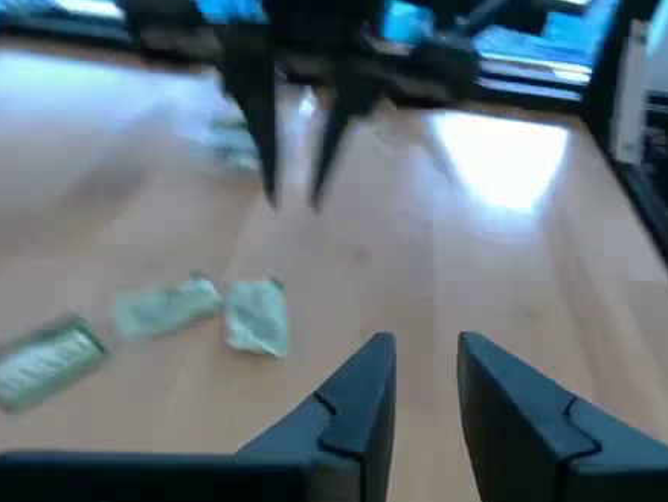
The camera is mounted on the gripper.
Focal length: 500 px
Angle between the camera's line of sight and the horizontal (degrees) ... 40
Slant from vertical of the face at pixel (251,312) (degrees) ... 88
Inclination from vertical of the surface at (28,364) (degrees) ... 88
